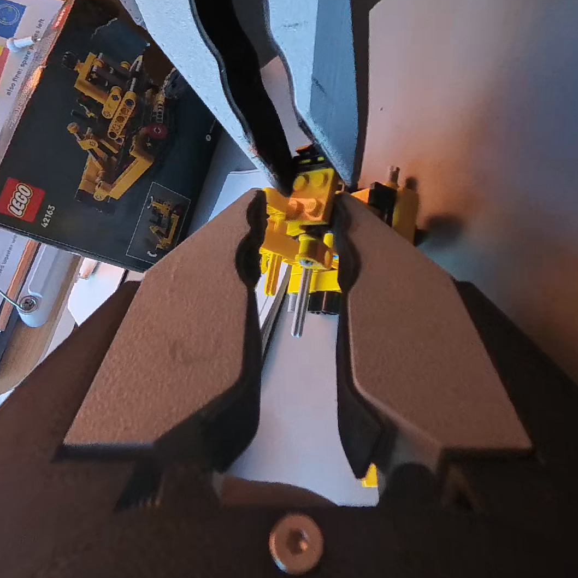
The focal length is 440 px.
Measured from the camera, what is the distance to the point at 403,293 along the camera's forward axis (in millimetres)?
91

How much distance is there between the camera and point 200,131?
1.024 feet

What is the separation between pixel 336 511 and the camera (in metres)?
0.056

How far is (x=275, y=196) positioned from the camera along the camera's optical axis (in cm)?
13.7

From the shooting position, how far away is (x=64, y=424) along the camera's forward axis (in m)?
0.070

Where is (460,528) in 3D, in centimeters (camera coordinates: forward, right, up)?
(5.4, 2.0, -2.7)

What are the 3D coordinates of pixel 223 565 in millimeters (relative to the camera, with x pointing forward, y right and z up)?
(52, -7, -29)

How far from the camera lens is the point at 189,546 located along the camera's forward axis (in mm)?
54

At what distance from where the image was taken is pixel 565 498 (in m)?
0.061

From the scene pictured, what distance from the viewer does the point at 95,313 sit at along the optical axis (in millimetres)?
88

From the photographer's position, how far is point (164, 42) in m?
0.120
